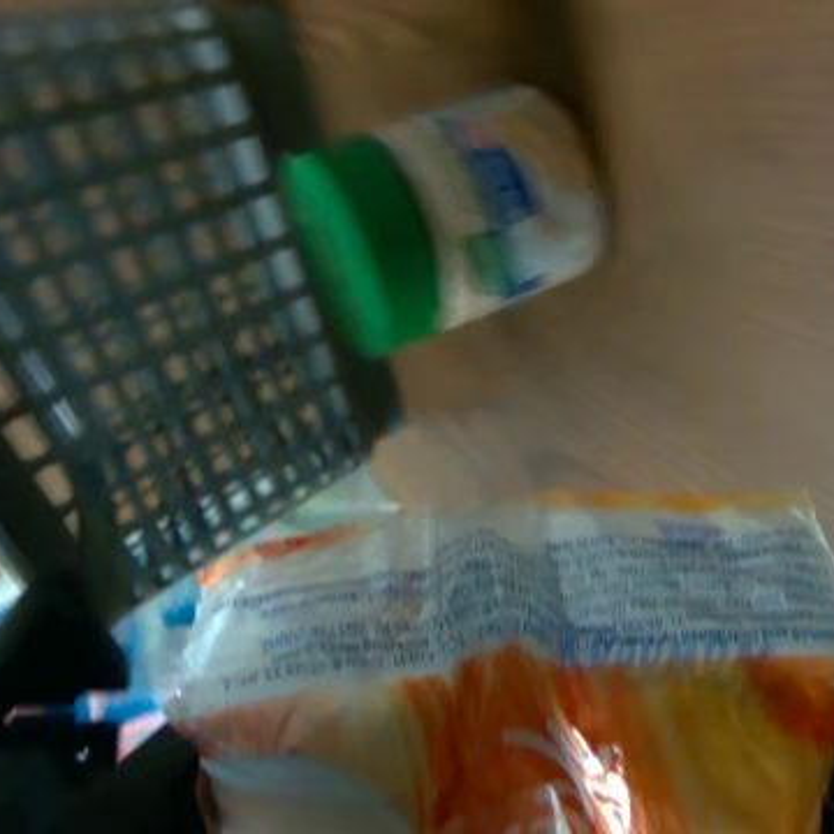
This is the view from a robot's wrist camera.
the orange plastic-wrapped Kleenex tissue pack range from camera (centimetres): 6.6
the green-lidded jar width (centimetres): 6.2
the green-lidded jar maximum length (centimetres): 9.4
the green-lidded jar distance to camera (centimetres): 21.6
